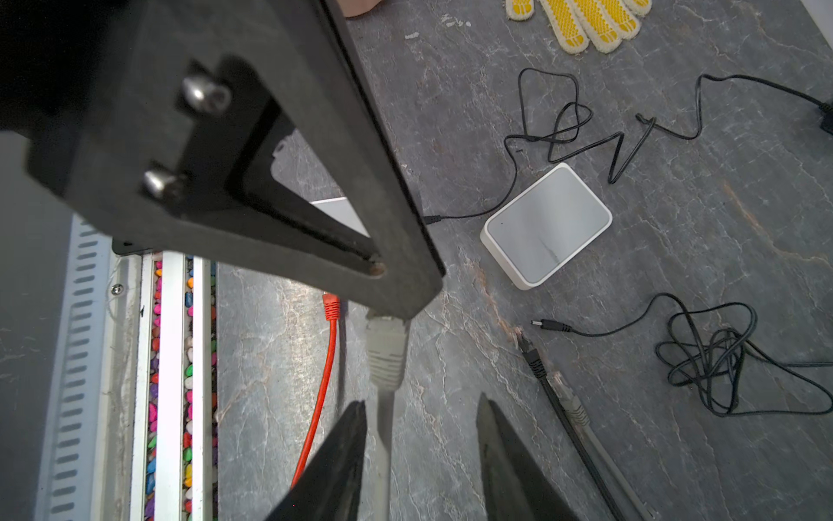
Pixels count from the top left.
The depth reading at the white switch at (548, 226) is 26 cm.
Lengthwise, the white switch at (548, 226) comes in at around 11 cm.
